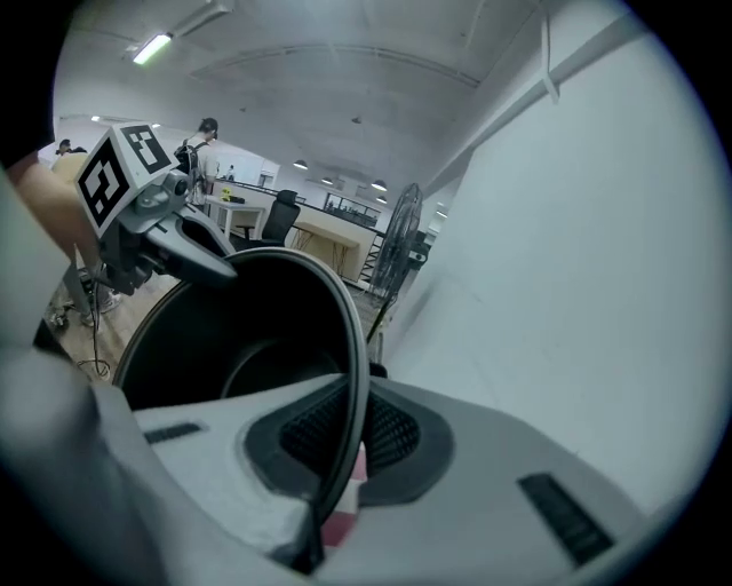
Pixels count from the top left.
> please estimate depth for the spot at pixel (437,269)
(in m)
1.150 meters
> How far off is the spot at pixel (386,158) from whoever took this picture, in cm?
410.8 centimeters
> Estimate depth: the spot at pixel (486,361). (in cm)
42.4 centimeters
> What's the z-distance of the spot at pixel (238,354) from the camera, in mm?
168 millimeters
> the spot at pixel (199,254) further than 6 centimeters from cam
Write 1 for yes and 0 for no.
1
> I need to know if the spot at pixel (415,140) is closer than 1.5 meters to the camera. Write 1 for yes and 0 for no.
0
